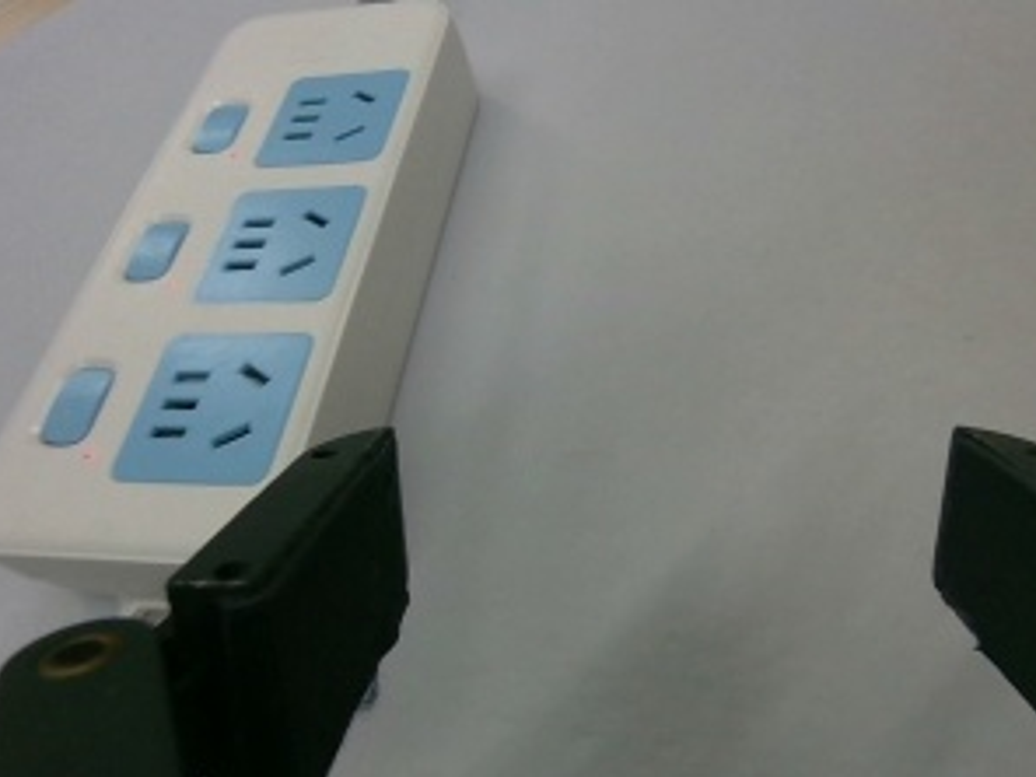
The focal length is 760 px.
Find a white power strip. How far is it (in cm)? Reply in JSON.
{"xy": [222, 358], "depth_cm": 15.6}
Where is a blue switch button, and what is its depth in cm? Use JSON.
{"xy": [89, 383], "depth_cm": 15.9}
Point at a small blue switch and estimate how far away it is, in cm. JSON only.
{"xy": [162, 239], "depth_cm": 17.9}
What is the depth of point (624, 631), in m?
0.15
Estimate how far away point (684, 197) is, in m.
0.20
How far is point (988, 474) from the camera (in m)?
0.09
